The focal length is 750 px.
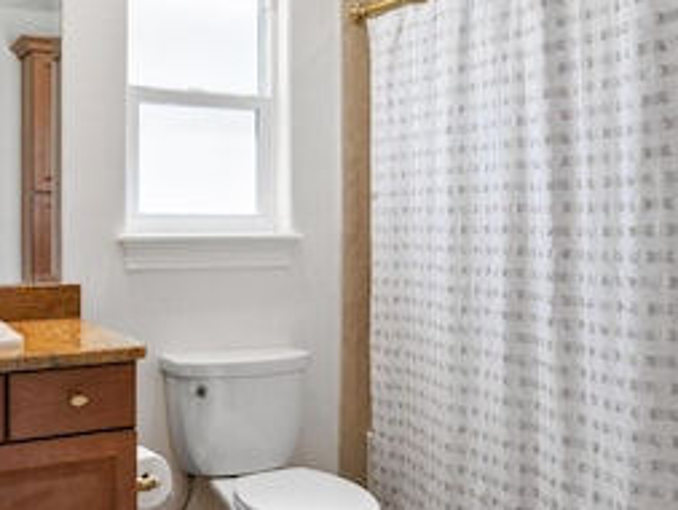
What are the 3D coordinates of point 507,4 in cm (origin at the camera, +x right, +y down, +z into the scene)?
(46, -71, 217)

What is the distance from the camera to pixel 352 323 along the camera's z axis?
2.74 meters

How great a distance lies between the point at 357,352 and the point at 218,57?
1164 mm

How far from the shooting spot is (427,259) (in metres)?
2.46

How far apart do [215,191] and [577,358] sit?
1238 mm

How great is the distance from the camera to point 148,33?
2390mm

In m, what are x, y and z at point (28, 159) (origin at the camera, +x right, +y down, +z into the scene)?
(-0.92, -0.28, 2.07)

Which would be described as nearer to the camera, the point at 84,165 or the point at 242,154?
the point at 84,165

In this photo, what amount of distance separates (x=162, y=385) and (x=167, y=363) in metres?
0.09

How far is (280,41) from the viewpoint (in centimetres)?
258

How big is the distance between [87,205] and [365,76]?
1128 mm

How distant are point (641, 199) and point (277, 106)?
1.22 m

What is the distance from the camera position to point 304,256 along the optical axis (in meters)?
2.63

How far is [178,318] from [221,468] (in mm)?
482

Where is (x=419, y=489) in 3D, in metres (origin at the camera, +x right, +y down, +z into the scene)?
(0.24, 0.76, 2.54)

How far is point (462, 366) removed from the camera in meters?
2.35

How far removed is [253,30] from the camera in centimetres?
262

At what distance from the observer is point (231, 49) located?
2572mm

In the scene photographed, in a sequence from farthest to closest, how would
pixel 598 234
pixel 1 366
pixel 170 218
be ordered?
1. pixel 170 218
2. pixel 598 234
3. pixel 1 366

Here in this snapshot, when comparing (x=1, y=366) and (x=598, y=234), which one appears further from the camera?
(x=598, y=234)

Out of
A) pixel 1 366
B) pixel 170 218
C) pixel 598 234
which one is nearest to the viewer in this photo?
pixel 1 366

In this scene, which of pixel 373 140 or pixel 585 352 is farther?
pixel 373 140

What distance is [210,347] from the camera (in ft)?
7.97
